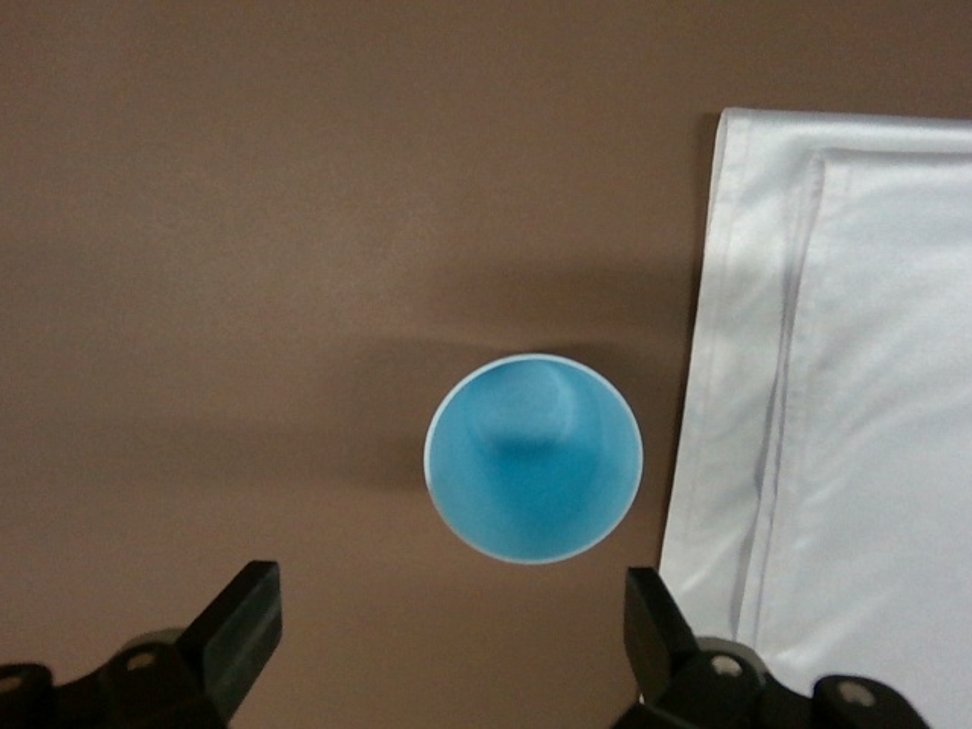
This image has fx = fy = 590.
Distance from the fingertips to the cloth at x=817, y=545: 22.0 centimetres.
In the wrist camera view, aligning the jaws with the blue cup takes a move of 3.2 centimetres to the right and 0.9 centimetres up.
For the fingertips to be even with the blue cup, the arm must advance 12.8 centimetres.
